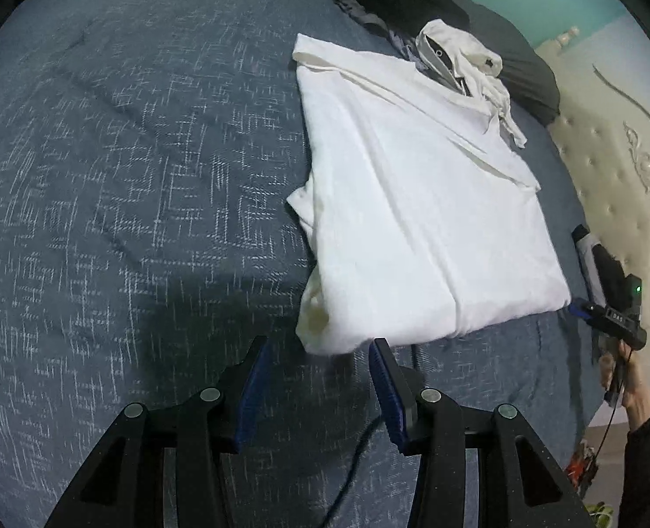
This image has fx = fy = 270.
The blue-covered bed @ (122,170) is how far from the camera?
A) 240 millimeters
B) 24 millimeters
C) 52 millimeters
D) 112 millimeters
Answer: D)
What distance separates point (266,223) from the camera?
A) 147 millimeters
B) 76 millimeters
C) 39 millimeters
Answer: A)
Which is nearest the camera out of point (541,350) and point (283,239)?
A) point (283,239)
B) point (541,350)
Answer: A)
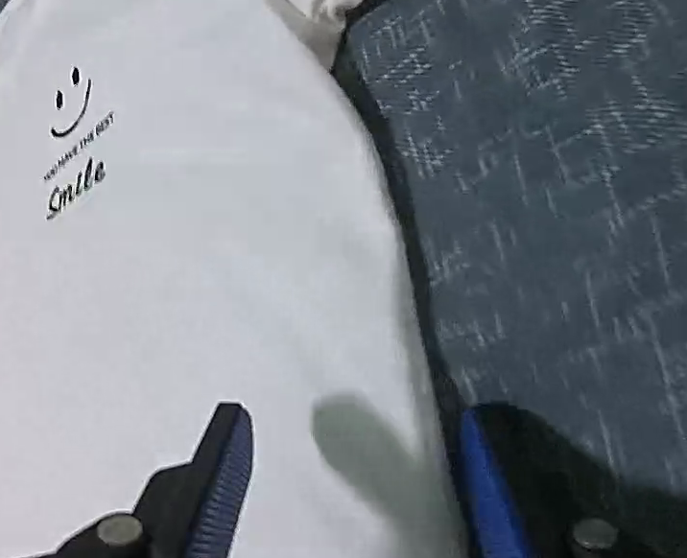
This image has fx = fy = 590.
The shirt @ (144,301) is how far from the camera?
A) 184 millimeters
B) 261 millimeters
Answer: A)
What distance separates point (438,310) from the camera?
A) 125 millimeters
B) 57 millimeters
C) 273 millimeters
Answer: A)
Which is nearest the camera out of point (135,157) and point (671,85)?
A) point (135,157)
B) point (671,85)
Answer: B)
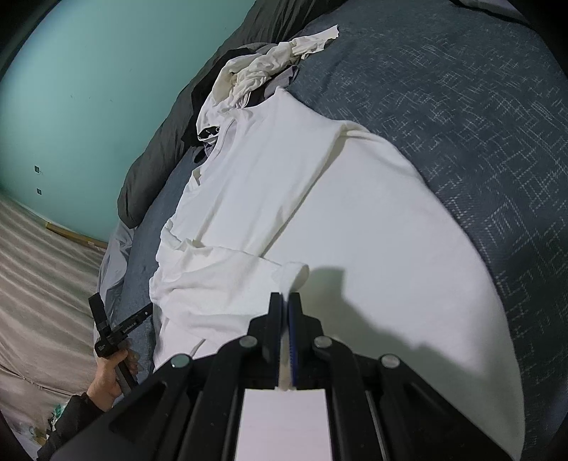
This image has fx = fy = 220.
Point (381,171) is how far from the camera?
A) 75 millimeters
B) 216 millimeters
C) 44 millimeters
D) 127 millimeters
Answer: D)
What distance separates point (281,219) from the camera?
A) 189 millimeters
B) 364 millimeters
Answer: A)
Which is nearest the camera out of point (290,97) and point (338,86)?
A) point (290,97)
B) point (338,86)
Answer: B)
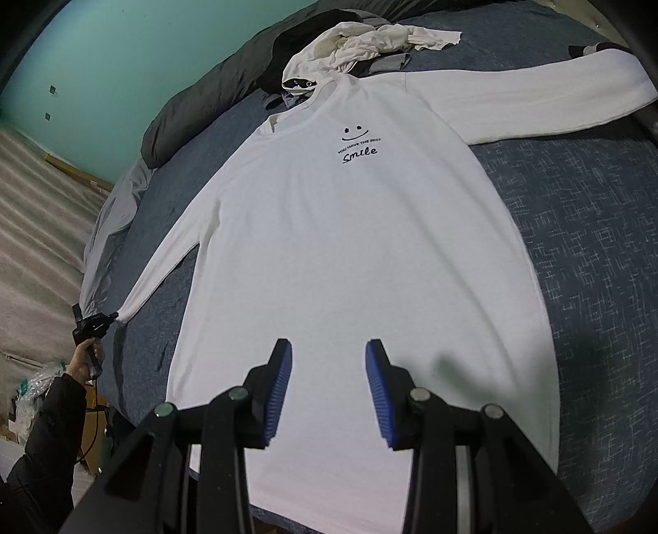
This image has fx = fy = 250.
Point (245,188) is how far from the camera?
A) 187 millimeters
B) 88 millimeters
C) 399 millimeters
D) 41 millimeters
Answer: C)
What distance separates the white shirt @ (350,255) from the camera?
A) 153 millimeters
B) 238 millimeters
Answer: B)
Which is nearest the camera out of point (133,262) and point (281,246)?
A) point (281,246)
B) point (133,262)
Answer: A)
